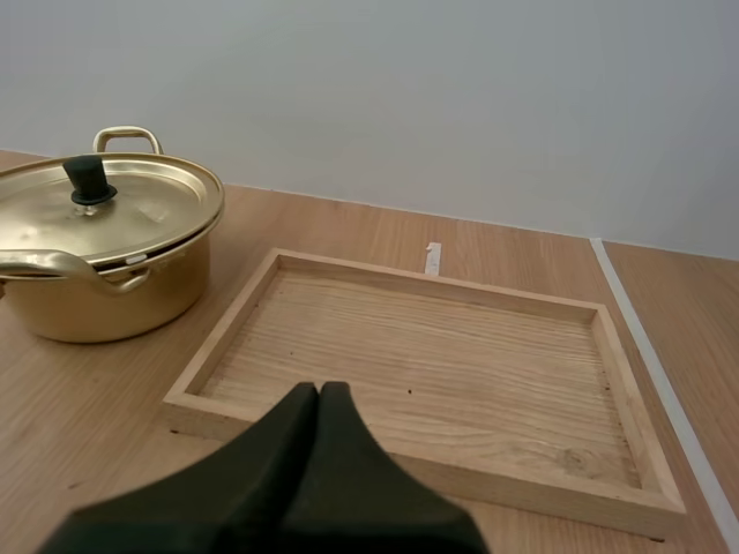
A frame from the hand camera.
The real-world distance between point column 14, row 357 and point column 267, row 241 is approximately 20.5 centimeters.
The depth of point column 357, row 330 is 31.3 centimeters.
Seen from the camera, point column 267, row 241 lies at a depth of 41.5 centimeters.
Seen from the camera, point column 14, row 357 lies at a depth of 28.2 centimeters.
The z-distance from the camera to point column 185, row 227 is 28.2 centimeters.
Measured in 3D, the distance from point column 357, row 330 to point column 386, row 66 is 25.0 centimeters.
